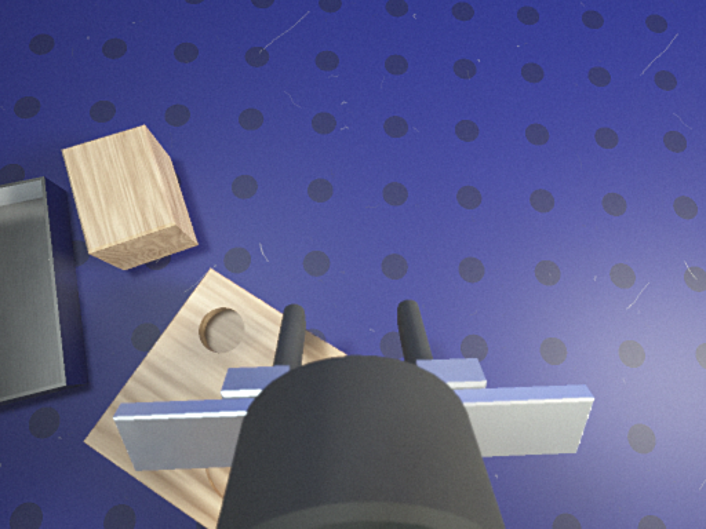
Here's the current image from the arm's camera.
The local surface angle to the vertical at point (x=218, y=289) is 90°.
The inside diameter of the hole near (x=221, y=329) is 2.0 centimetres.
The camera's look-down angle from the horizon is 76°.
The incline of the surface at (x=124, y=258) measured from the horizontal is 90°.
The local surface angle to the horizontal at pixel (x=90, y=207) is 0°.
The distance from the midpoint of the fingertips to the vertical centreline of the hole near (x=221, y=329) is 5.6 centimetres.
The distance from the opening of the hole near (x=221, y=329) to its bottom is 0.9 centimetres.
